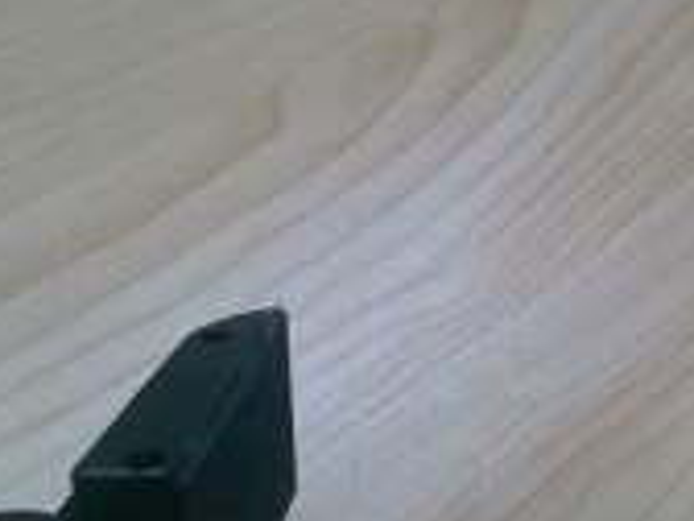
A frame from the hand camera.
[request] What's the depth of the surface at column 22, row 10 in this frame? Round it.
[reply] The surface at column 22, row 10 sits about 24 centimeters away.
[request] If I'm looking through this camera, how far away is the surface at column 187, row 14? Round it.
[reply] I'd say 24 centimeters.
[request] So which is further, the surface at column 415, row 308 or the surface at column 138, row 473?
[reply] The surface at column 415, row 308 is the more distant one.
[request] For the log: distance between the surface at column 138, row 473 and the surface at column 187, row 14? Round it.
[reply] approx 19 centimeters
[request] Tell me the distance from the viewpoint to the surface at column 336, row 403. Round it.
[reply] The depth is 17 centimeters.
